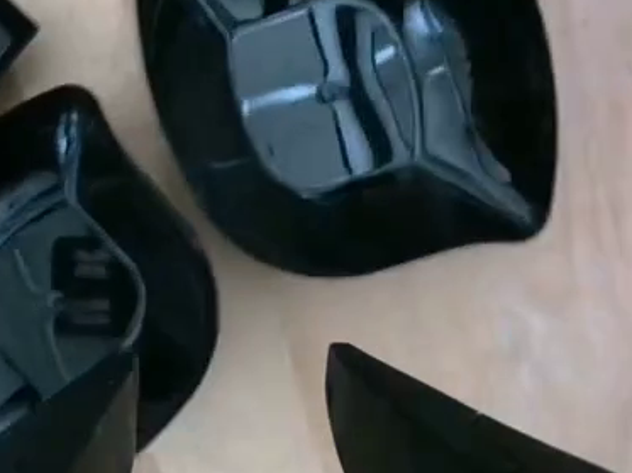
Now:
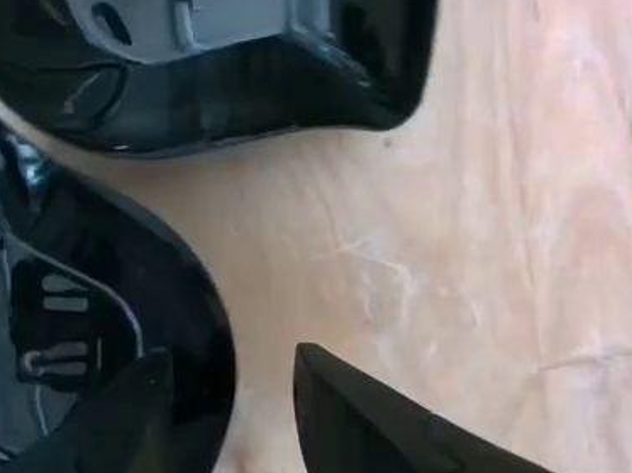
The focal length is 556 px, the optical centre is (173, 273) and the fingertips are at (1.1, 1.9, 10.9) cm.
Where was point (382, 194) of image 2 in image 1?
[512, 262]
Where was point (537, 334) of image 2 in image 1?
out of view
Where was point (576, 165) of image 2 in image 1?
out of view
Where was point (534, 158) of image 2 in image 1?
[628, 219]
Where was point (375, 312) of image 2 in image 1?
[515, 349]
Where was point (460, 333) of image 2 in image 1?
[584, 358]
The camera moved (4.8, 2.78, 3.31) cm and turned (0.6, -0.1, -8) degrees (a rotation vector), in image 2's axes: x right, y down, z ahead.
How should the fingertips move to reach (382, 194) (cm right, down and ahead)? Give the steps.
Same point in image 1: (512, 262)
Lens distortion: small
With the camera's turn undone = (512, 262) rotated by (-0.6, 0.1, 8) degrees = (511, 315)
Shift in x = 511 - 382 = 129 px
Pixels from centre = 511 - 173 = 338 px
Depth = (focal length * move right - pixels from centre * move ahead) / shift = (556 * 4.8 - 338 * 3.31) / 129 = (2668.8 - 1118.78) / 129 = 1550.02 / 129 = 12.0 cm
Right of the camera = (x - centre x) * depth / focal length = (382 - 173) * 12.0 / 556 = 4.5 cm
Down from the camera = (y - centre y) * depth / focal length = (194 - 273) * 12.0 / 556 = -1.7 cm
Offset = (right, down, depth) - fingertips = (4.5, -1.7, 12.0) - (1.1, 1.9, 10.9) = (3.4, -3.6, 1.1) cm
Would closing now pinch that exact spot? no
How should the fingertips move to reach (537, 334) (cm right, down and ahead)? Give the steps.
Same point in image 1: out of view, so can't triangulate
Estimated depth ≈ 11.7 cm
Right of the camera = (x - centre x) * depth / focal length = (537 - 173) * 11.7 / 556 = 7.7 cm
Down from the camera = (y - centre y) * depth / focal length = (334 - 273) * 11.7 / 556 = 1.3 cm
Offset = (right, down, depth) - fingertips = (7.7, 1.3, 11.7) - (1.1, 1.9, 10.9) = (6.6, -0.6, 0.8) cm
Would closing now pinch that exact spot? no
